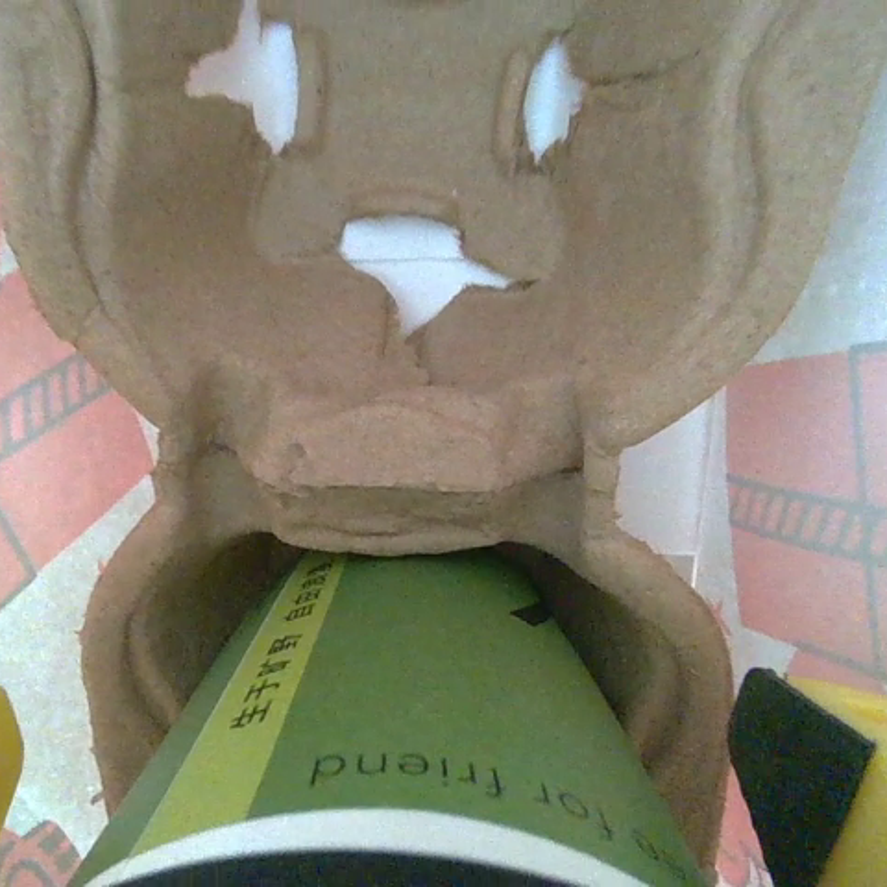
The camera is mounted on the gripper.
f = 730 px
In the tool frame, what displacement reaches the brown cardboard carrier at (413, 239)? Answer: 7 millimeters right; 47 millimeters up; 72 millimeters forward
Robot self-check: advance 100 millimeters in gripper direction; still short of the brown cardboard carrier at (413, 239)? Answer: nope
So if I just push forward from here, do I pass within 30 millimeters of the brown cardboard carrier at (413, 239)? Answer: nope
